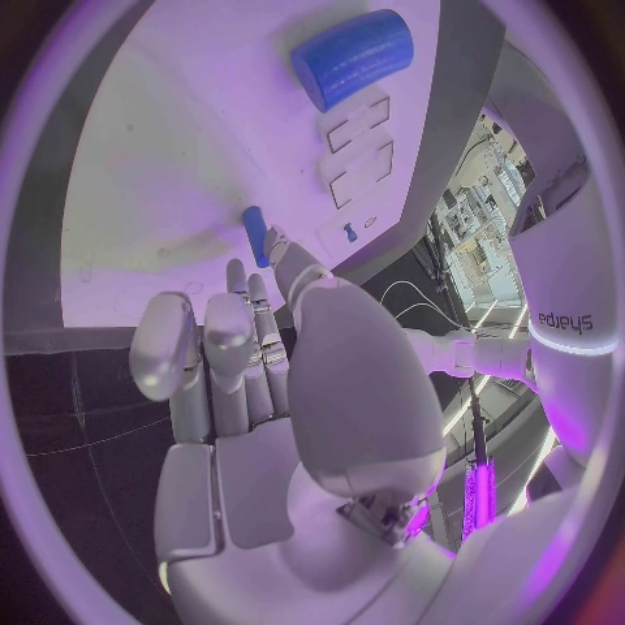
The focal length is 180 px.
1. does the camera sit more than 55 mm from point (353, 146)
[1] Yes
[2] No
1
2. Between point (409, 318) and point (228, 188), which is at greater depth?
[1] point (409, 318)
[2] point (228, 188)
1
3. depth of point (280, 128)
[1] 93 mm
[2] 134 mm
1
4. From the viewpoint of this shot, is point (332, 245) under 200 mm away?
[1] No
[2] Yes
1
